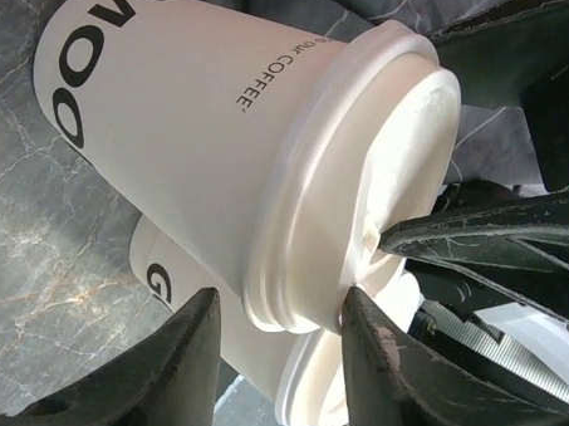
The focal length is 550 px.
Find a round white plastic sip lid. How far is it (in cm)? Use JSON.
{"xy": [356, 179], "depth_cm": 11.9}
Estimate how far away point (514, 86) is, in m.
0.191
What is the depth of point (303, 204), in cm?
11.8
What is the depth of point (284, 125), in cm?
11.8
